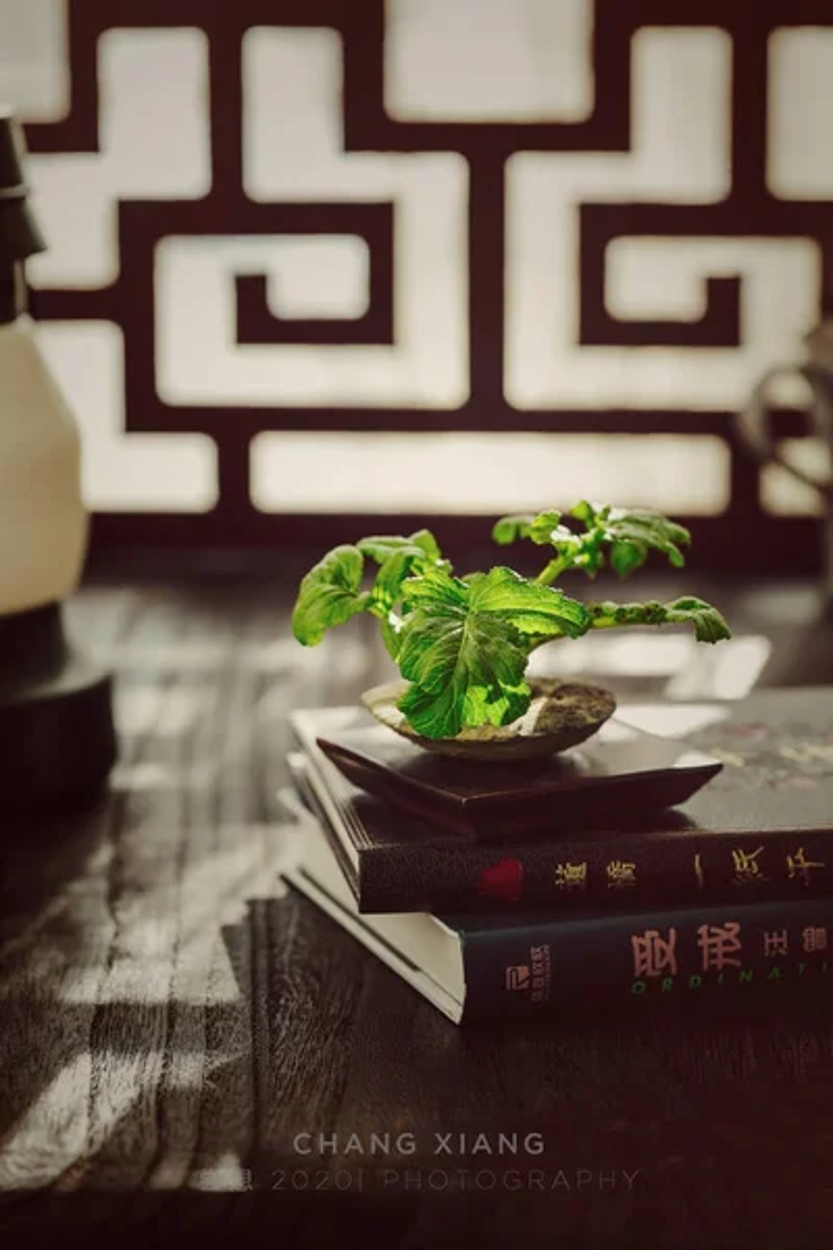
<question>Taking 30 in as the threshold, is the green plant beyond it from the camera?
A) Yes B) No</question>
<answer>A) Yes</answer>
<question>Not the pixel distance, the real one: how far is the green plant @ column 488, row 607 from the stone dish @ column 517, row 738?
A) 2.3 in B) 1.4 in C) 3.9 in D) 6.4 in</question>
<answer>A) 2.3 in</answer>
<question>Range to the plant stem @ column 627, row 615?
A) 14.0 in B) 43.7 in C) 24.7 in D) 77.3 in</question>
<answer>B) 43.7 in</answer>
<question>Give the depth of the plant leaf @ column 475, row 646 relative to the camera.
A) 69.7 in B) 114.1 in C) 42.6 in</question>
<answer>C) 42.6 in</answer>
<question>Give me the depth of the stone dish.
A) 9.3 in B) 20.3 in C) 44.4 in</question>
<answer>C) 44.4 in</answer>
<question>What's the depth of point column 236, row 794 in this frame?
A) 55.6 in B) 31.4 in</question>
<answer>A) 55.6 in</answer>
